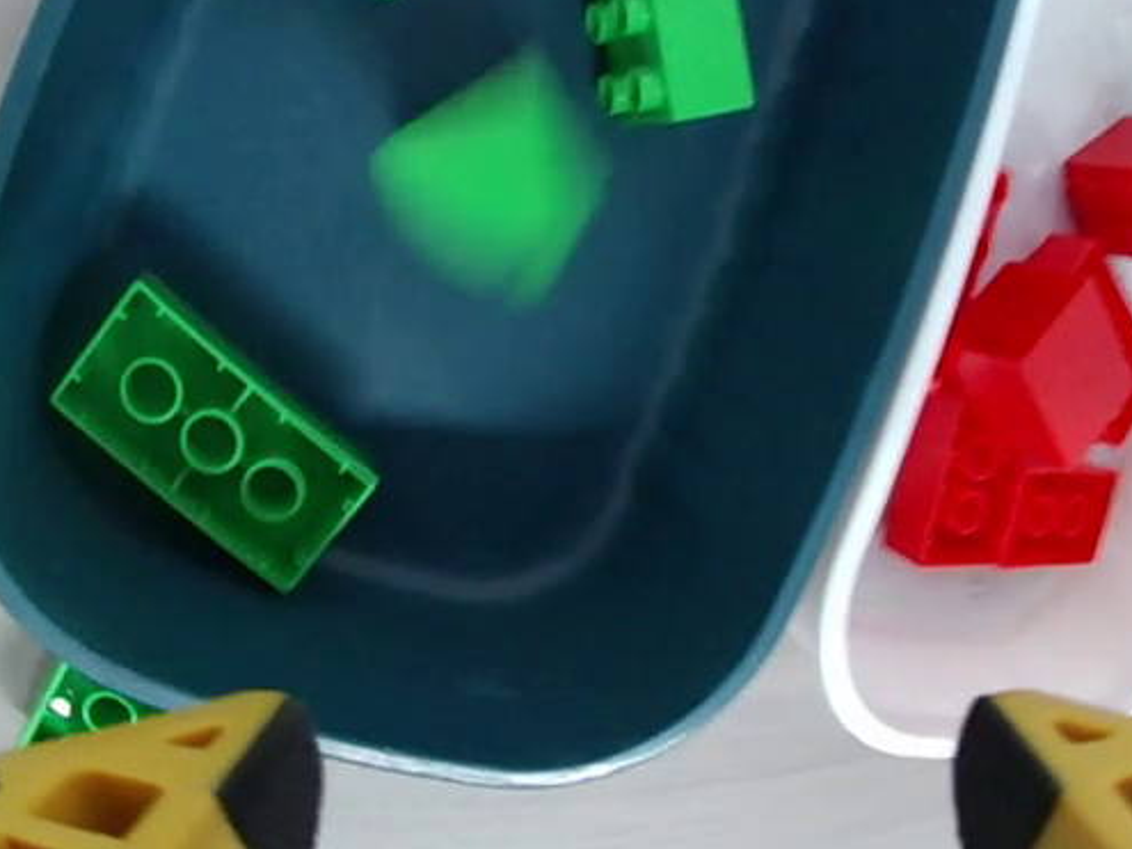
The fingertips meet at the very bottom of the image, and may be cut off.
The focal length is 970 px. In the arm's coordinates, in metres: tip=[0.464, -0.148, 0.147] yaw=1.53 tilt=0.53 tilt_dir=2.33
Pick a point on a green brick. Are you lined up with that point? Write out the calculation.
Green brick: pixel (72, 703)
Spot straight below the gripper: (391, 463)
Offset right in the image ≈ -0.081 m
Offset up in the image ≈ -0.049 m
Image right, in the arm's axes = (cos(yaw), sin(yaw)) = (cos(1.53), sin(1.53)) = (0.041, 0.999)
Image up, in the arm's axes = (-sin(yaw), cos(yaw)) = (-0.999, 0.041)
Move = offset right × image right + offset up × image up = -0.081 × (0.041, 0.999) + (-0.049) × (-0.999, 0.041) = (0.046, -0.083) m
Target = tip + move = (0.464, -0.148) + (0.046, -0.083) = (0.510, -0.231) m
Length of the move = √(0.046² + (-0.083)²) = 0.095 m
Lined up (within 0.02 m)? 0.095 ≥ 0.02, so no
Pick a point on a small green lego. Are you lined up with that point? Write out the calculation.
Small green lego: pixel (662, 19)
Spot straight below the gripper: (391, 463)
Offset right in the image ≈ 0.049 m
Offset up in the image ≈ 0.094 m
Image right, in the arm's axes = (cos(yaw), sin(yaw)) = (cos(1.53), sin(1.53)) = (0.041, 0.999)
Image up, in the arm's axes = (-sin(yaw), cos(yaw)) = (-0.999, 0.041)
Move = offset right × image right + offset up × image up = 0.049 × (0.041, 0.999) + 0.094 × (-0.999, 0.041) = (-0.092, 0.053) m
Target = tip + move = (0.464, -0.148) + (-0.092, 0.053) = (0.372, -0.095) m
Length of the move = √((-0.092)² + 0.053²) = 0.106 m
Lined up (within 0.02 m)? 0.106 ≥ 0.02, so no
